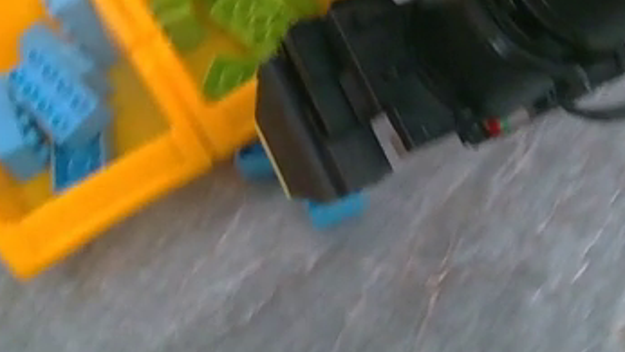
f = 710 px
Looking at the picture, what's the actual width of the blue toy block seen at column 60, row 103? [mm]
about 34 mm
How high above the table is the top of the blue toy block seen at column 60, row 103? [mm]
about 53 mm
